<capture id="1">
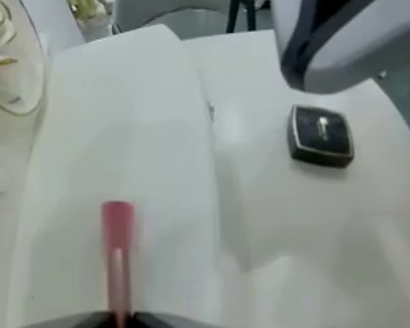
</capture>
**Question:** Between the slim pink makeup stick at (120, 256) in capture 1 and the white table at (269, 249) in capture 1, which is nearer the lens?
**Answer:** the slim pink makeup stick

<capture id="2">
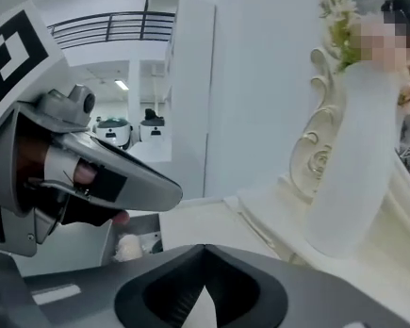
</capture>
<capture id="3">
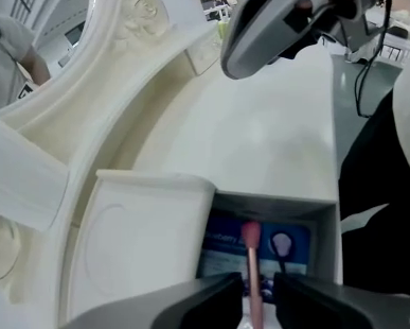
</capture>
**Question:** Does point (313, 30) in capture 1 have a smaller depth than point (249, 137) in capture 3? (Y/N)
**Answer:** Y

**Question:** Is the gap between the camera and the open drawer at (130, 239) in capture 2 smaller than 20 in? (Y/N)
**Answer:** Y

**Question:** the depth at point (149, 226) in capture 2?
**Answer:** about 10.6 in

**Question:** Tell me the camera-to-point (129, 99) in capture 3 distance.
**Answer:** about 9.8 in

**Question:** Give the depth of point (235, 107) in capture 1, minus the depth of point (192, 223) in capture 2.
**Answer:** 3.1 in

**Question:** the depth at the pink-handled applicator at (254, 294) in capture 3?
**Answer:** about 4.0 in

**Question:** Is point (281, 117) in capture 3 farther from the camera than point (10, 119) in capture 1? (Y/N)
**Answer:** Y

